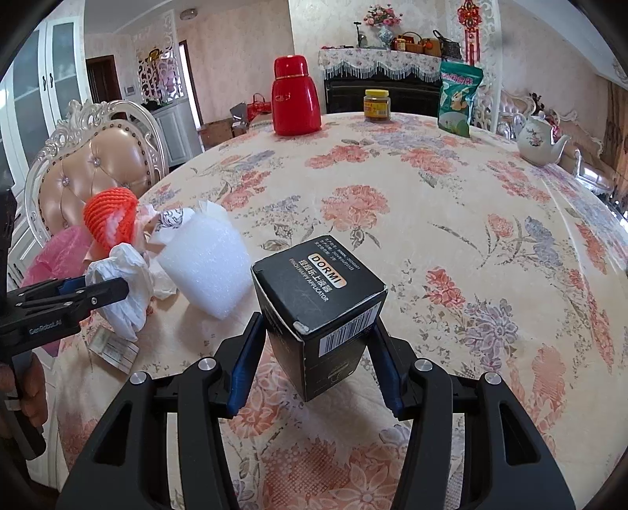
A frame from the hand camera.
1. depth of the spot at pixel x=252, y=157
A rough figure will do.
0.49 meters
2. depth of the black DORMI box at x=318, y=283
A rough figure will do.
0.08 meters
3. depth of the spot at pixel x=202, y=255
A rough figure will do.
0.16 meters
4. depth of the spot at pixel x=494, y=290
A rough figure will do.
0.19 meters
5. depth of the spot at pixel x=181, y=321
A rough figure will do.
0.20 meters
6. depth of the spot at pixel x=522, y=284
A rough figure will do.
0.19 meters
